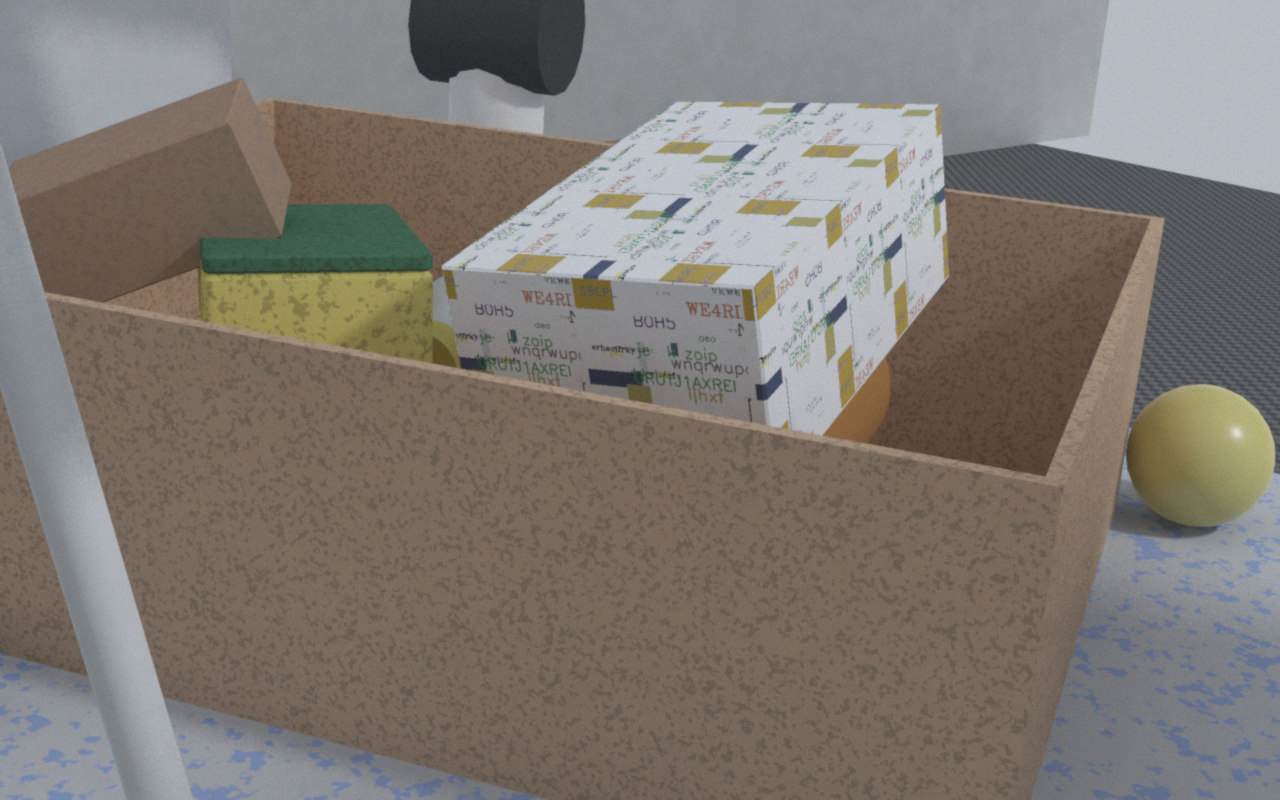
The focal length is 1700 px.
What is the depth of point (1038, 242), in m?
0.674
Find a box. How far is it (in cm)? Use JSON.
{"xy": [150, 194], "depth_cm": 55.7}
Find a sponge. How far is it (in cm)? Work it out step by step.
Location: (326, 281)
Edge pixels: (198, 283), (432, 283)
Size in pixels = 432 - 198 = 234 px
Actual size: about 7.4 cm
Distance = focal length * actual size / size in pixels = 1700 * 7.4 / 234 = 53.8 cm
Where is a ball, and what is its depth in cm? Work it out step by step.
Location: (1200, 455)
Edge pixels: (1200, 385), (1200, 526)
Size in pixels = 526 - 385 = 141 px
Actual size: about 5.5 cm
Distance = focal length * actual size / size in pixels = 1700 * 5.5 / 141 = 66.3 cm
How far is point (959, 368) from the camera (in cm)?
70.1
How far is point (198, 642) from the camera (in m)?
0.501
